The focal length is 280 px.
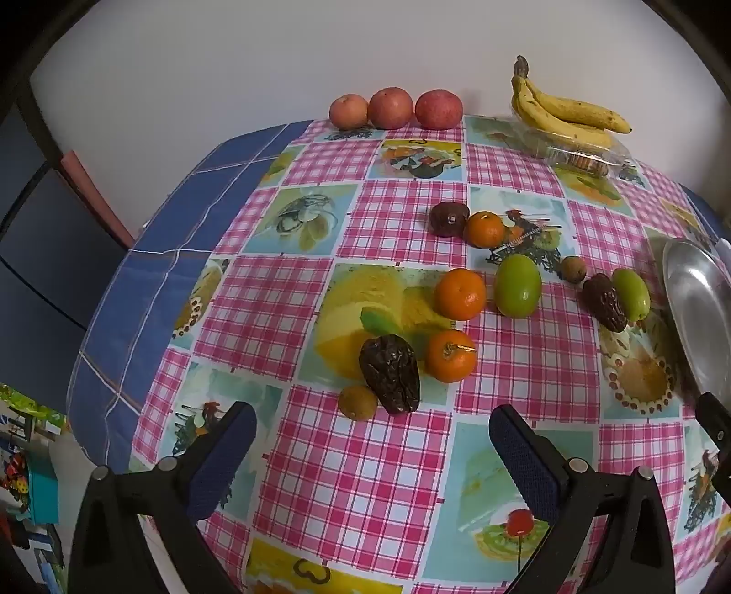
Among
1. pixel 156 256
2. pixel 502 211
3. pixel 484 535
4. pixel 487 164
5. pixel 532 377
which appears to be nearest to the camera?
pixel 484 535

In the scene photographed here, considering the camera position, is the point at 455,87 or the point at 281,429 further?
the point at 455,87

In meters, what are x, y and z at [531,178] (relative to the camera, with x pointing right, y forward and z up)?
(0.197, 0.270, 0.175)

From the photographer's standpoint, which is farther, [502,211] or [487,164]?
[487,164]

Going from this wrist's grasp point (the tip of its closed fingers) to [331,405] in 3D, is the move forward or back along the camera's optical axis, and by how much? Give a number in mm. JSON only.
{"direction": "forward", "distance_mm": 65}

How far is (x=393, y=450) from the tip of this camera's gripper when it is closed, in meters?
0.068

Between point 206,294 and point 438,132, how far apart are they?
406 mm

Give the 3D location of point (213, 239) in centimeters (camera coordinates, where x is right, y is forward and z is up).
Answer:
(-20.6, 31.6, 10.7)

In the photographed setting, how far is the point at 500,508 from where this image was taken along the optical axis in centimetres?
13.9

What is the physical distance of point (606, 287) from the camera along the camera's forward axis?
0.554 ft

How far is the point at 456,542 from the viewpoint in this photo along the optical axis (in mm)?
132

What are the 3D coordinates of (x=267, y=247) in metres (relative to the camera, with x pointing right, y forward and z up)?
(-0.112, 0.285, 0.080)

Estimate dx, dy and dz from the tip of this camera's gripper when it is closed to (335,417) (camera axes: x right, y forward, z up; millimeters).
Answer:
(-24, 60, -33)

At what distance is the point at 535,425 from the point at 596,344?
0.091 metres

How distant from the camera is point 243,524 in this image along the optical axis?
154mm

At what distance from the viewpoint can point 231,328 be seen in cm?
24.2

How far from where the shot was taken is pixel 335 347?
0.216 metres

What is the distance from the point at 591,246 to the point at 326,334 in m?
0.279

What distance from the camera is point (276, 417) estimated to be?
0.197 metres

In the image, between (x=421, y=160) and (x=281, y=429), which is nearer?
(x=281, y=429)

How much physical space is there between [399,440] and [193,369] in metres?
0.200

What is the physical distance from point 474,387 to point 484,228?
13.3cm

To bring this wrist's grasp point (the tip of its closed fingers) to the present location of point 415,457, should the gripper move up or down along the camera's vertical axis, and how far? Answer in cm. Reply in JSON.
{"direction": "down", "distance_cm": 5.5}

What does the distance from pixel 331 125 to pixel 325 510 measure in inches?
22.37

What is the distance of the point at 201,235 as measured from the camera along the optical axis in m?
0.328

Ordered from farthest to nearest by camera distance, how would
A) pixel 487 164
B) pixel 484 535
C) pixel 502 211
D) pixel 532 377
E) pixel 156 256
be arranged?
pixel 156 256, pixel 487 164, pixel 502 211, pixel 532 377, pixel 484 535

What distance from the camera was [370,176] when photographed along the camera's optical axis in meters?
0.310
